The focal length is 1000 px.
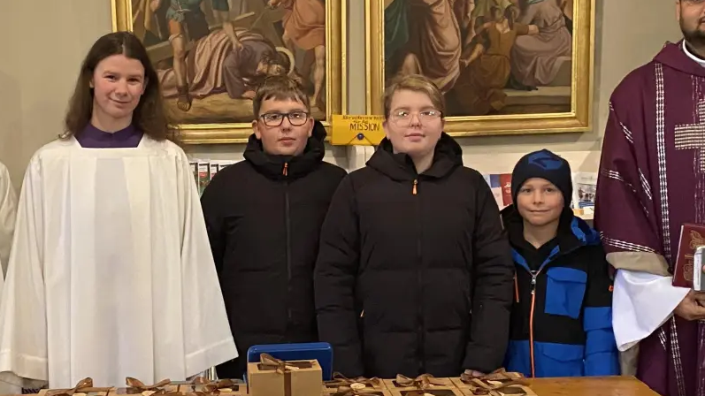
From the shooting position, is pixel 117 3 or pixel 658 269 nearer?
pixel 658 269

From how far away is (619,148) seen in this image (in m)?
3.22

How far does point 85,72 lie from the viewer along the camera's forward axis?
3.19 metres

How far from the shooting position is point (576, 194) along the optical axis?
16.1 ft

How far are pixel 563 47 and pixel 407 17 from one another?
2.54 feet

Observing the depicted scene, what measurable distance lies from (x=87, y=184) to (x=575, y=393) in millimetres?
1635

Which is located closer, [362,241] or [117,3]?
[362,241]

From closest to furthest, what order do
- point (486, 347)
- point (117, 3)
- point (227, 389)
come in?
point (227, 389) < point (486, 347) < point (117, 3)

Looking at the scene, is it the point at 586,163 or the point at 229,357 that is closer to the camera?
the point at 229,357

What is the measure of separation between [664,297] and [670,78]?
703 millimetres

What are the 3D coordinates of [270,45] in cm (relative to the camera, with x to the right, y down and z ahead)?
(-39, -73, 477)

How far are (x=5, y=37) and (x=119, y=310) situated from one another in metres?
2.07

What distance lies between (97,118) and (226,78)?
1.57 meters

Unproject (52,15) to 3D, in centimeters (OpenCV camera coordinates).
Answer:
(-142, -87, 473)

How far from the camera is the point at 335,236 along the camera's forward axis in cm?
316

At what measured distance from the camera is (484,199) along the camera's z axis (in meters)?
3.19

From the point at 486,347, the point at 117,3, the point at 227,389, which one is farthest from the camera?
the point at 117,3

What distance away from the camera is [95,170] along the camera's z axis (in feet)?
10.5

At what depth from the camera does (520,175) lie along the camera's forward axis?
10.7 feet

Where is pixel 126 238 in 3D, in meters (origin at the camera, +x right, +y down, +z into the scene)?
(-0.73, 0.13, 3.21)

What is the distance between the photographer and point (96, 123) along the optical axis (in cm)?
324

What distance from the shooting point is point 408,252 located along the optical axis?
3118 mm

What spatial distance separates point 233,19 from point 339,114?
67cm
